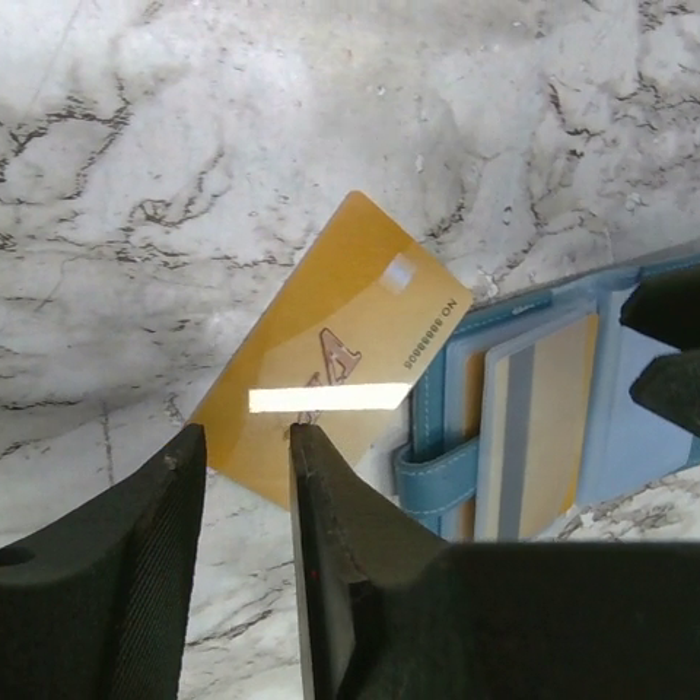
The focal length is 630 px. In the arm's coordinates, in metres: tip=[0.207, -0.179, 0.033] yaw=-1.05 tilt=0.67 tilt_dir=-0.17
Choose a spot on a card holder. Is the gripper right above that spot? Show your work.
Card holder: pixel (635, 448)
Where the gripper would land: (208, 396)
Gap right in the image ≈ 0.179 m
Gap up in the image ≈ -0.055 m
Image right, in the arm's axes = (cos(yaw), sin(yaw)) = (cos(-1.05), sin(-1.05)) = (0.498, -0.867)
Image up, in the arm's axes = (-sin(yaw), cos(yaw)) = (0.867, 0.498)
Move = gap right · image right + gap up · image up = 0.179 · (0.498, -0.867) + (-0.055) · (0.867, 0.498) = (0.041, -0.183) m
Goal = tip + move = (0.207, -0.179) + (0.041, -0.183) = (0.248, -0.362) m
Length of the move = √(0.041² + (-0.183)²) = 0.188 m
Lined up (within 0.02 m)? 0.188 ≥ 0.02, so no
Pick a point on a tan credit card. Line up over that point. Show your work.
Tan credit card: pixel (365, 312)
Where the gripper would land: (208, 396)
Gap right in the image ≈ 0.047 m
Gap up in the image ≈ 0.018 m
Image right, in the arm's axes = (cos(yaw), sin(yaw)) = (cos(-1.05), sin(-1.05)) = (0.498, -0.867)
Image up, in the arm's axes = (-sin(yaw), cos(yaw)) = (0.867, 0.498)
Move = gap right · image right + gap up · image up = 0.047 · (0.498, -0.867) + 0.018 · (0.867, 0.498) = (0.039, -0.032) m
Goal = tip + move = (0.207, -0.179) + (0.039, -0.032) = (0.246, -0.211) m
Length of the move = √(0.039² + (-0.032)²) = 0.050 m
Already lined up (within 0.02 m)? 0.050 ≥ 0.02, so no
